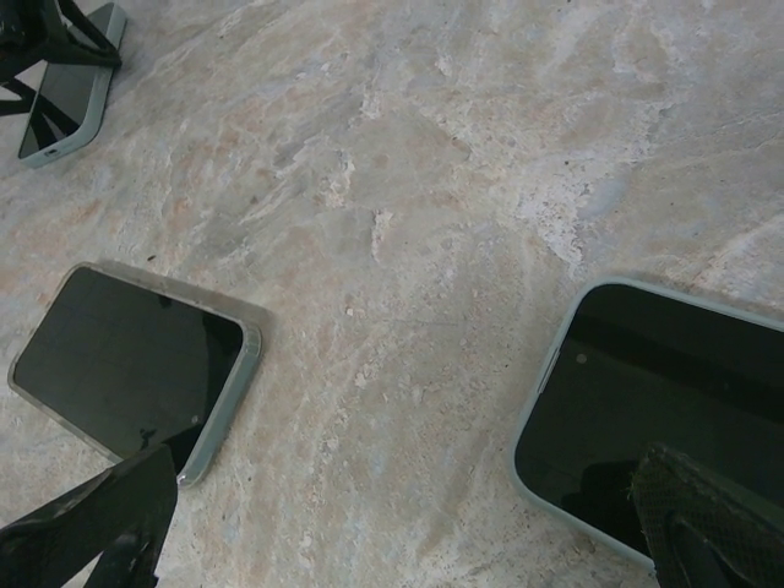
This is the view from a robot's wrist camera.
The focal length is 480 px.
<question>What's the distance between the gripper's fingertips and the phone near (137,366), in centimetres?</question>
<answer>17.2 centimetres, roughly.</answer>
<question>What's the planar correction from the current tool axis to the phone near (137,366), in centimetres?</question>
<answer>Move 12.2 centimetres left and 5.2 centimetres down.</answer>
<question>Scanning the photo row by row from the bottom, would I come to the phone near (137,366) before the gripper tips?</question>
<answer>No.</answer>
